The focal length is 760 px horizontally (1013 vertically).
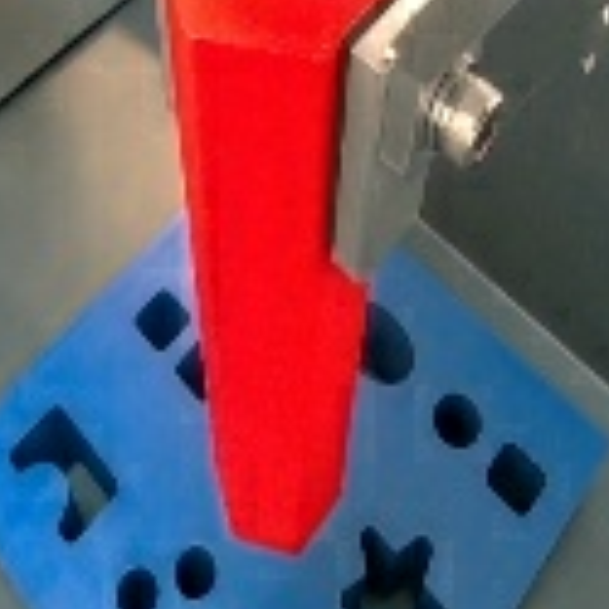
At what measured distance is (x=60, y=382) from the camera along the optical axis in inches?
14.74

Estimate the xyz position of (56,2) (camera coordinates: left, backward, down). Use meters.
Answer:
(0.181, -0.540, -0.165)

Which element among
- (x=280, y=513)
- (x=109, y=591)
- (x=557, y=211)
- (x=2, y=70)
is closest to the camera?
(x=280, y=513)

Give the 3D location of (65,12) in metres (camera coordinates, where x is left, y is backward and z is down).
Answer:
(0.175, -0.544, -0.161)

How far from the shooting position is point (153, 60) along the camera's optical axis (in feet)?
1.792

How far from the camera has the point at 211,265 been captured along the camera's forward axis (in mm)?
150

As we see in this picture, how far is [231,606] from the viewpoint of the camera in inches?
12.95

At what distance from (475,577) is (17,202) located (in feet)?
1.095

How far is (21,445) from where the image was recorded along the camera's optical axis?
362 mm

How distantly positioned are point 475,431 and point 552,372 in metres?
0.083

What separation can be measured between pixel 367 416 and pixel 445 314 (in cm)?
6.2

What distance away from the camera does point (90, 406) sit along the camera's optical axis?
369mm

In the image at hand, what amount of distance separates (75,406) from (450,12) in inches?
11.67

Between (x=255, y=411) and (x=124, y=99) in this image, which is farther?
(x=124, y=99)

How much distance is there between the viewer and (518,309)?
45.7cm

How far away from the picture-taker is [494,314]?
1.495ft

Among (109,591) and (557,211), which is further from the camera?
(557,211)

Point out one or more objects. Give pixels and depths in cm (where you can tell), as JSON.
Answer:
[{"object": "blue block", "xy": [75, 470]}, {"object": "red bar", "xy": [270, 275], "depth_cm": 14.7}]
